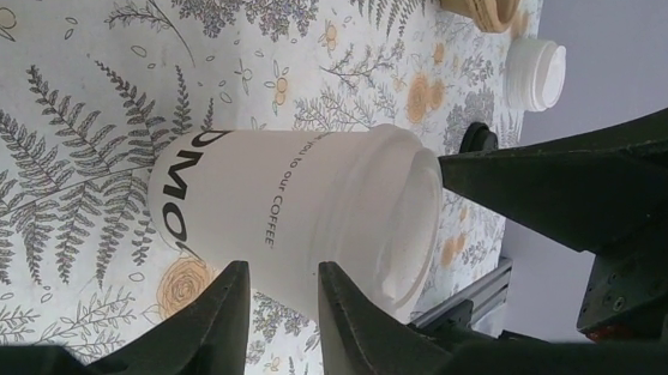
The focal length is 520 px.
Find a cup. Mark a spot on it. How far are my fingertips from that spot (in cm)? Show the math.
Where the fingertips would meet: pixel (285, 263), depth ≈ 14.9 cm
Cup: pixel (281, 199), depth ≈ 19.1 cm
Forward = object depth − fingertip depth = 19.1 − 14.9 = 4.2 cm
Right of the fingertips ≈ -0.2 cm
Down from the fingertips ≈ -1.8 cm
Distance = √(forward² + right² + down²) = √(4.2² + (-0.2)² + (-1.8)²) = 4.6 cm
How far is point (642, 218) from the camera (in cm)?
19.3
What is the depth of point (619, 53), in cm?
75.1
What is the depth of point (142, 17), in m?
0.232
